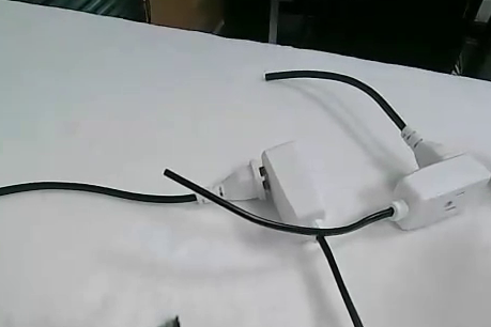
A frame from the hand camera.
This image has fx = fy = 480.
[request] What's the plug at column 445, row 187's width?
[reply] Looks like 0.028 meters.
